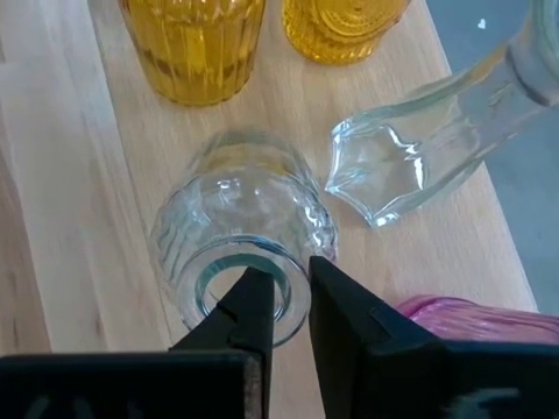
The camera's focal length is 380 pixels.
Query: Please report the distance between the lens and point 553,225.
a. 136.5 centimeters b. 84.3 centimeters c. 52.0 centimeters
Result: a
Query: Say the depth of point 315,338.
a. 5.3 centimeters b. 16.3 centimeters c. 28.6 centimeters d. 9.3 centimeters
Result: d
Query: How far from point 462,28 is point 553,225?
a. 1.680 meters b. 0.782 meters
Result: b
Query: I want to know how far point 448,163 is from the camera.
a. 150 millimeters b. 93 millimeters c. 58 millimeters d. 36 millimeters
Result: a
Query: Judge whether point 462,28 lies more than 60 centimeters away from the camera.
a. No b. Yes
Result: b
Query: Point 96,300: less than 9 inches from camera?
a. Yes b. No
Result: b
